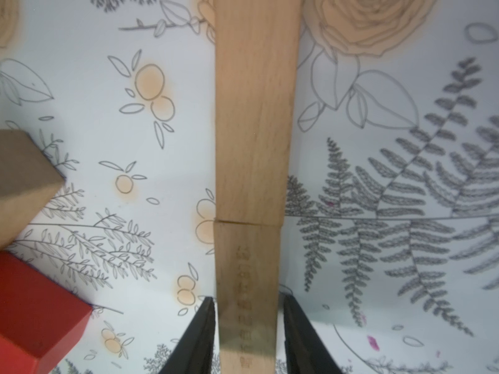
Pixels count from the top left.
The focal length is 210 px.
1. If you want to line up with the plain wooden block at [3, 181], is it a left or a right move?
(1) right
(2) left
2
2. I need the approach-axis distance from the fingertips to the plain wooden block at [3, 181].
0.8 cm
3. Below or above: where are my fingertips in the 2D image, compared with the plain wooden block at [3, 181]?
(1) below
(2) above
1
